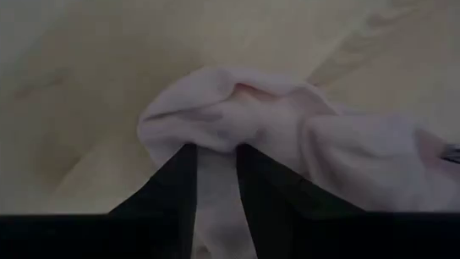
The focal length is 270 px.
Which direction, left or right, aligns the end effector with the white garment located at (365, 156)?
a) right
b) left
Answer: a) right
The white garment — depth?
a) 11.2 centimetres
b) 7.0 centimetres
c) 4.3 centimetres
d) 2.7 centimetres
Answer: a) 11.2 centimetres
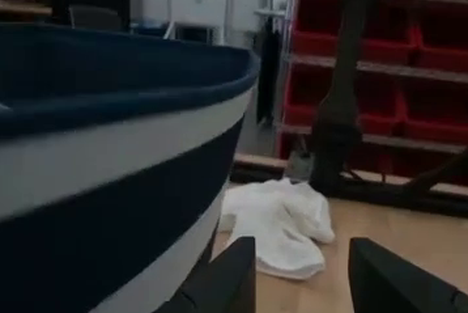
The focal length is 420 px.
Which direction, left or right, aligns the end effector with the bin located at (33, 212)?
a) right
b) left
Answer: b) left
The bin located at (33, 212) — depth?
a) 9.1 centimetres
b) 20.7 centimetres
c) 31.3 centimetres
d) 13.7 centimetres
Answer: d) 13.7 centimetres
